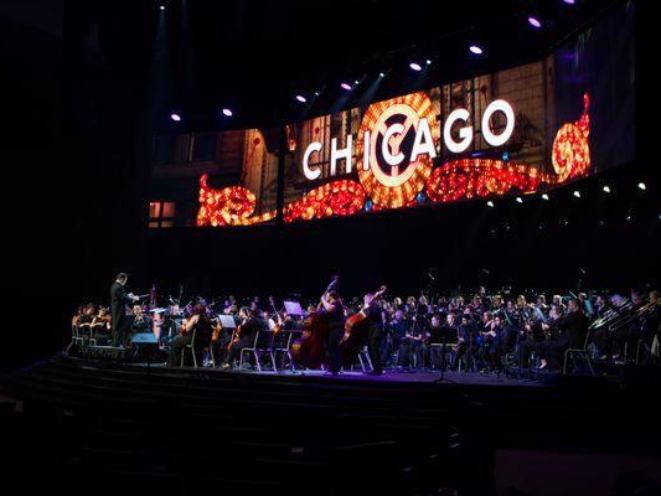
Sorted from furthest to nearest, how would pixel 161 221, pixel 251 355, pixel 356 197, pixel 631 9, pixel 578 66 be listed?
pixel 161 221 > pixel 356 197 > pixel 251 355 > pixel 578 66 > pixel 631 9

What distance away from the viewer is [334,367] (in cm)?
1020

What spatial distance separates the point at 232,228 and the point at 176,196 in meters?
1.97

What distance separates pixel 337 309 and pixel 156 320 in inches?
173

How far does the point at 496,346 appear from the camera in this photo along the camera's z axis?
12.1 metres

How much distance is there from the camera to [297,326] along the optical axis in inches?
500

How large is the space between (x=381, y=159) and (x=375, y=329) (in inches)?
233

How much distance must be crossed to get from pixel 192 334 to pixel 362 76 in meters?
8.73

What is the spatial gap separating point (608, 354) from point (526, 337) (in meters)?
1.47

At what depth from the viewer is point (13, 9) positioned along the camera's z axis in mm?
14207

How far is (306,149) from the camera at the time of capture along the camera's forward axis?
17364 mm

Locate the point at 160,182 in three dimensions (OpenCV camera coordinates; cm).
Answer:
(-521, -200, 1902)

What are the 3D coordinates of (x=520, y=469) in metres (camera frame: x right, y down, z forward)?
(2.02, 2.35, 6.56)

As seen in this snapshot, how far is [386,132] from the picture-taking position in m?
15.4

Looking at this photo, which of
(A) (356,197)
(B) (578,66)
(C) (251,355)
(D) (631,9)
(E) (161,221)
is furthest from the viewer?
(E) (161,221)

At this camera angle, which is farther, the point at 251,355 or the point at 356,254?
the point at 356,254

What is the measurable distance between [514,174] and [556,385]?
5333 millimetres

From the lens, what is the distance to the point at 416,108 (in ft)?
48.4

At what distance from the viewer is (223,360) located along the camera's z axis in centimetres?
1310

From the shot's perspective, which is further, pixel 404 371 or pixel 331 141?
pixel 331 141

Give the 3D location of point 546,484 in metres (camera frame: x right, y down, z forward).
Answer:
(2.11, 2.31, 6.04)

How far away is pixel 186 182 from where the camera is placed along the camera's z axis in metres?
18.7
